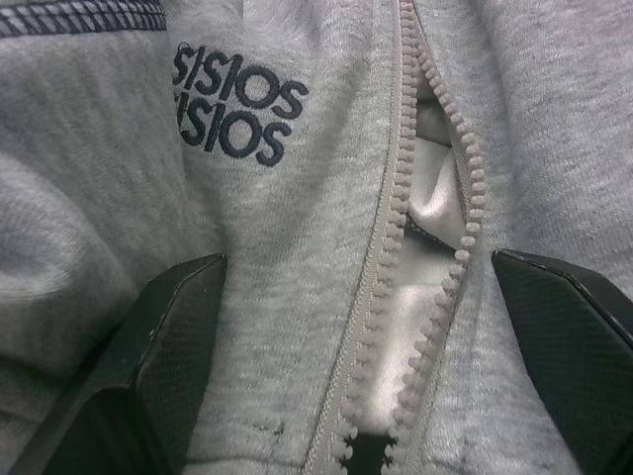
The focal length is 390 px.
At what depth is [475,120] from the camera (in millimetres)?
110

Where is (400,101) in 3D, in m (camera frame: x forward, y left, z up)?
(0.109, -0.023, 0.039)

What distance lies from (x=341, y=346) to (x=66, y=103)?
0.069 m

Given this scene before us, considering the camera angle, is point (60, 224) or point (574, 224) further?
point (574, 224)

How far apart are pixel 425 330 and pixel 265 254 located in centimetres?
4.2

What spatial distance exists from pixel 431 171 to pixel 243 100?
0.054 m

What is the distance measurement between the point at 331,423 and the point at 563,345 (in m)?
0.048

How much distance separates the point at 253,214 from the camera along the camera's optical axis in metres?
0.098

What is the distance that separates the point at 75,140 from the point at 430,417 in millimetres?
85

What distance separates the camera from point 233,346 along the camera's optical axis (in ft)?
0.298

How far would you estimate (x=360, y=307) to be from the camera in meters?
0.089

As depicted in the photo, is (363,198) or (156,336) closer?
(156,336)

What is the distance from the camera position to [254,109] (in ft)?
0.341

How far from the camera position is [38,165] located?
6.1 centimetres

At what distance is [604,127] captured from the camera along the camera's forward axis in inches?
3.62

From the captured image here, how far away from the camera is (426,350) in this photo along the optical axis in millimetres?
87

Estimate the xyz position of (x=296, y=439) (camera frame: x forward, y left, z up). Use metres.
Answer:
(0.079, 0.004, -0.041)

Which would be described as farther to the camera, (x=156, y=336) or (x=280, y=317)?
(x=280, y=317)

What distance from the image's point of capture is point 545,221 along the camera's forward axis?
0.307 feet

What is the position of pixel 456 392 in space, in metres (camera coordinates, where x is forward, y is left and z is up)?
(0.083, -0.030, -0.033)

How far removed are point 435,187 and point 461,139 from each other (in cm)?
1.6
